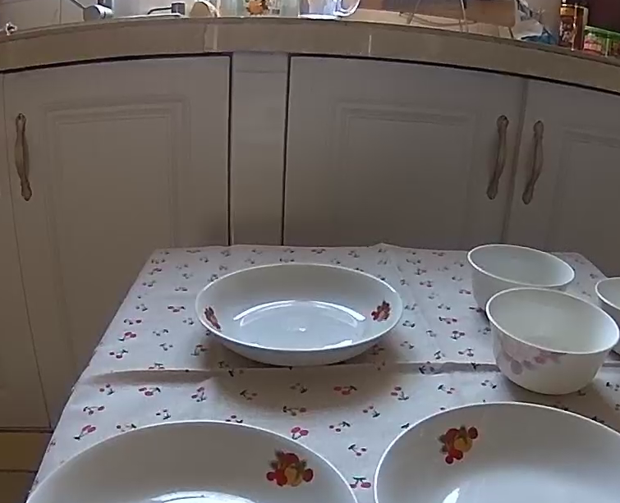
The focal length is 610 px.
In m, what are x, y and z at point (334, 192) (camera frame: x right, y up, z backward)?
(0.039, 0.097, -0.994)

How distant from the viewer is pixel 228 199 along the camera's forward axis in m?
0.98

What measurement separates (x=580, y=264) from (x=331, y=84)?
460mm

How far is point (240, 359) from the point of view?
0.50m

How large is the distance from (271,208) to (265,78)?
0.693ft

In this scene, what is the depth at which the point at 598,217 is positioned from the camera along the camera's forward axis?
1.03 m

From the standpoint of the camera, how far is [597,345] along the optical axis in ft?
1.52

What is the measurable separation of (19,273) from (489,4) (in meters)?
1.12

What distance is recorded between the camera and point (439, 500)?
13.19 inches

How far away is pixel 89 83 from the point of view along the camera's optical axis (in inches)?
35.43

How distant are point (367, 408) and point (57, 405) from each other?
33.70 inches

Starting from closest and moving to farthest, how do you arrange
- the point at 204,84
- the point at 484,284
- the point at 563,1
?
the point at 484,284 → the point at 204,84 → the point at 563,1

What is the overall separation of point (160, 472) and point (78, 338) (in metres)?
0.77

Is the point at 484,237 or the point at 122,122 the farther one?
the point at 484,237

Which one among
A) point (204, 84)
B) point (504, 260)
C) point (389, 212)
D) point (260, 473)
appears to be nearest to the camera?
point (260, 473)

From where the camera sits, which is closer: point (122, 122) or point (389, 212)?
point (122, 122)

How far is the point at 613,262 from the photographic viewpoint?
3.499 feet

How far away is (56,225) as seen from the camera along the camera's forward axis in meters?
0.97

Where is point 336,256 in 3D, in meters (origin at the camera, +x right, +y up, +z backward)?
(0.031, -0.006, -0.737)

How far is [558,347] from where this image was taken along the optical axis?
19.57 inches

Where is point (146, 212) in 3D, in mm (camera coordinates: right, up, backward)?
(-266, 69, -981)

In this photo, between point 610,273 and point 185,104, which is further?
point 610,273

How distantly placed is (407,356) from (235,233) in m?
0.55
